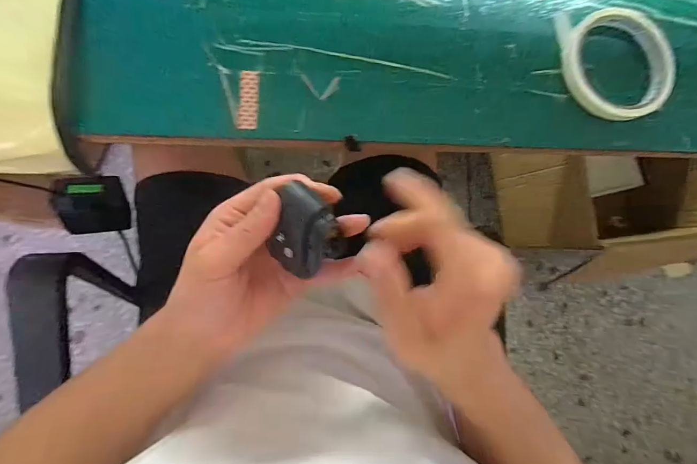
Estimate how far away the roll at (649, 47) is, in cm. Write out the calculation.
Edges: (560, 64), (676, 64)
True size ≈ 9.7 cm
Size in pixels = 676 − 560 = 116 px
Focal length ≈ 340 px
Depth = focal length × true size ÷ size in pixels = 340 × 9.7 ÷ 116 = 28.4 cm
